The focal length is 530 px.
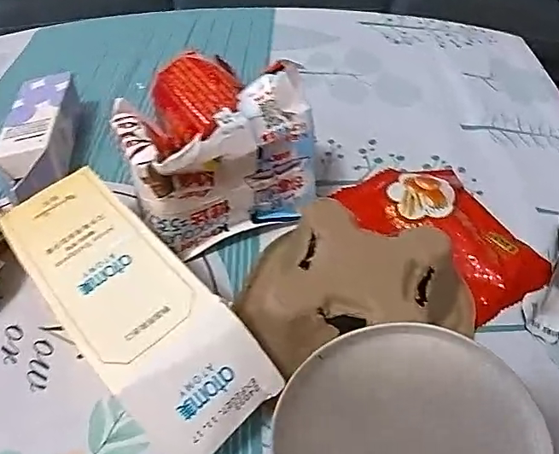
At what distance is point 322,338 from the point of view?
18.2 cm

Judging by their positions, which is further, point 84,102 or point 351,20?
point 351,20

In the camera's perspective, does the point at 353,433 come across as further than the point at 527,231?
No

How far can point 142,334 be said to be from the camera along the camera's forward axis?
0.175m

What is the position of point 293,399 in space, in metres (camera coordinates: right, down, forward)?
(0.002, 0.031, 0.092)

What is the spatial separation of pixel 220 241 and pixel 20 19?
4.682ft

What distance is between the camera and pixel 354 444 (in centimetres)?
8.4

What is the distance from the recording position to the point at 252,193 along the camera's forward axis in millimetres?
243

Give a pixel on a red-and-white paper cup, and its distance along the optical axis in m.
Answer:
(412, 448), 0.083 m

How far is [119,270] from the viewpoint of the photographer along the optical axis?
7.62 inches

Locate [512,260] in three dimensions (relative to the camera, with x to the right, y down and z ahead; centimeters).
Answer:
(11.4, 1.4, 24.2)

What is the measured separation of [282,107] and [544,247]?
15.8 cm

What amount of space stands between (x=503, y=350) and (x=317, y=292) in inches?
3.80

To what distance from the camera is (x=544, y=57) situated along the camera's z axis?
1.400 meters

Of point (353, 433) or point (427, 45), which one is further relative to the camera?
point (427, 45)

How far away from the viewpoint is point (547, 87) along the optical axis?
39.4 centimetres

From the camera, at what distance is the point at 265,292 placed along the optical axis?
189 millimetres

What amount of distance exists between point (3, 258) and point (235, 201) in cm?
12.8
